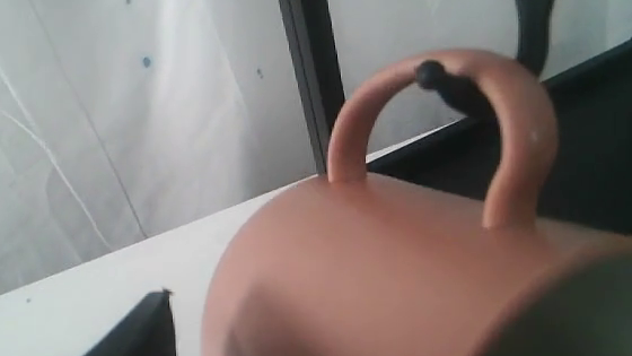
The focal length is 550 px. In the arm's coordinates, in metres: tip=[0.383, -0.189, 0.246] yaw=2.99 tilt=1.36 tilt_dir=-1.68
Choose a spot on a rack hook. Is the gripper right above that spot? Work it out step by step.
Rack hook: pixel (430, 75)
Spot straight below the gripper: (276, 331)
Offset right in the picture ~ 0.036 m
Offset up in the picture ~ 0.014 m
Picture right, in the arm's axes = (cos(yaw), sin(yaw)) = (cos(2.99), sin(2.99)) = (-0.989, 0.151)
Picture up, in the arm's axes = (-sin(yaw), cos(yaw)) = (-0.151, -0.989)
Move = offset right * picture right + offset up * picture up = 0.036 * (-0.989, 0.151) + 0.014 * (-0.151, -0.989) = (-0.038, -0.008) m
New position = tip + move = (0.383, -0.189) + (-0.038, -0.008) = (0.345, -0.197) m
Length of the move = sqrt((-0.038)**2 + (-0.008)**2) = 0.039 m
Lined up (within 0.02 m)? 0.039 >= 0.02, so no
